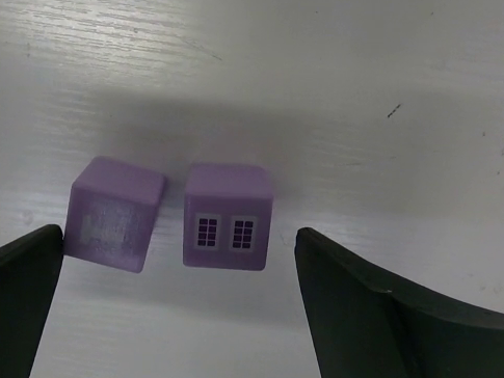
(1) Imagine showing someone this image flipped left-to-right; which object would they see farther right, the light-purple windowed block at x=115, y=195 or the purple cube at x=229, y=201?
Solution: the light-purple windowed block
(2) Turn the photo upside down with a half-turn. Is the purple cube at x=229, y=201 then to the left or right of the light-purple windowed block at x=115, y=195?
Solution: left
